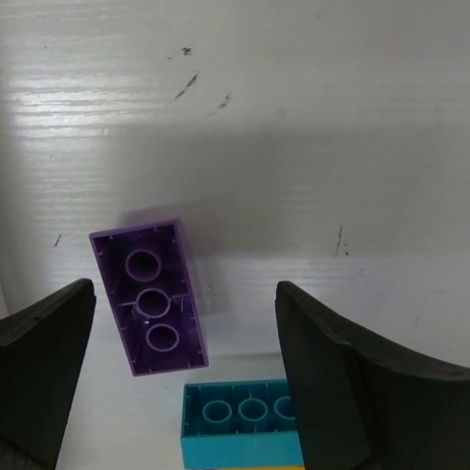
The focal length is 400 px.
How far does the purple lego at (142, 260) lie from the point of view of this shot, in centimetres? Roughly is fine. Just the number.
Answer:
15
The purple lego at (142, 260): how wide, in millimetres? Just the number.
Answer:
30
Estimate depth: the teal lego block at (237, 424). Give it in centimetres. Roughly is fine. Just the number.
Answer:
17
